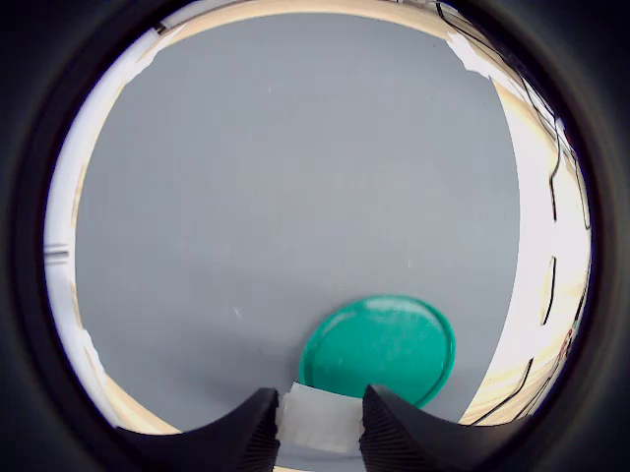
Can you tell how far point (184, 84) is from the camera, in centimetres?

Approximately 14.5 cm

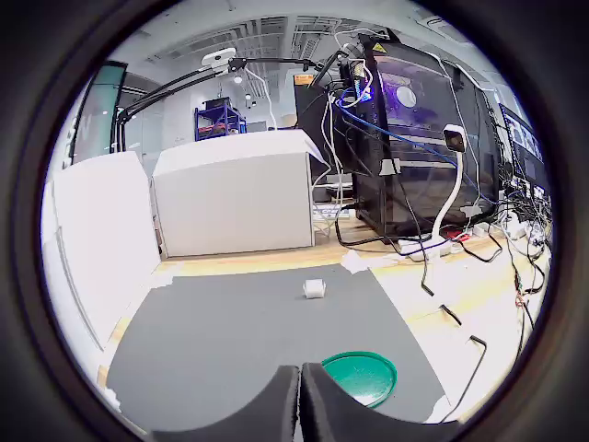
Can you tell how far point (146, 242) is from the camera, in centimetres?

Approximately 45.6 cm

